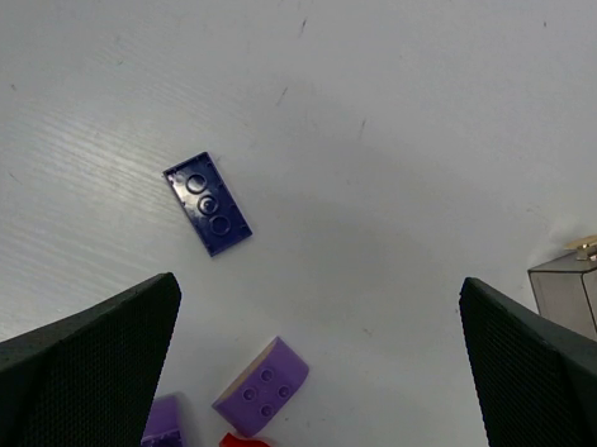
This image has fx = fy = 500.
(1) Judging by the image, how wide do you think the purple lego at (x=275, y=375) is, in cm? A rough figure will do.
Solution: 3 centimeters.
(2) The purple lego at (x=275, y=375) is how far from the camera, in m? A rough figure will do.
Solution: 0.32 meters.
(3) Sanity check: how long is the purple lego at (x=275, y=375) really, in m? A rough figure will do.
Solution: 0.06 meters.
